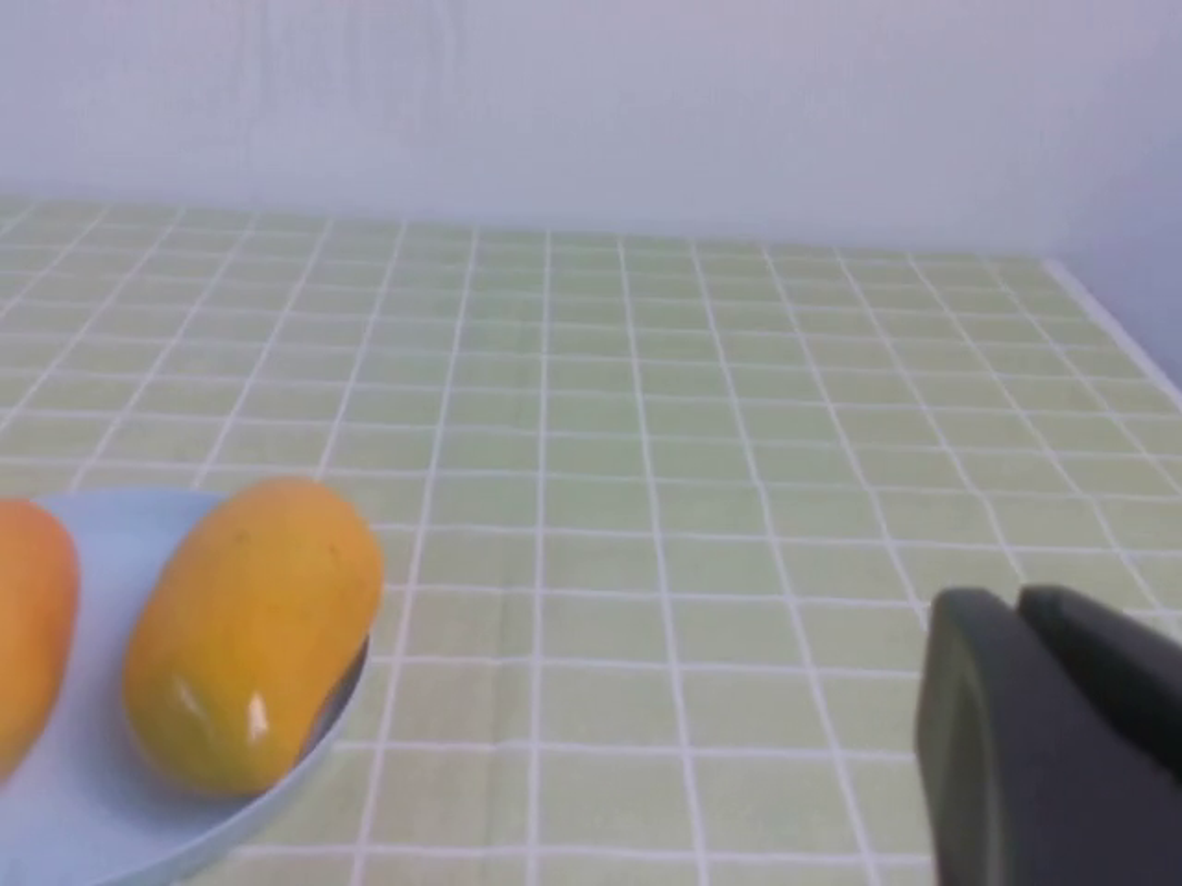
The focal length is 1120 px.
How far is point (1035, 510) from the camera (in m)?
0.504
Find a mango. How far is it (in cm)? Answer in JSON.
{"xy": [255, 634], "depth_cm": 32.5}
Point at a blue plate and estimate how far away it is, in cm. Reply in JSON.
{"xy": [113, 803], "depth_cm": 32.9}
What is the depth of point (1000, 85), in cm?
70.5
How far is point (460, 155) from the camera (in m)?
0.716
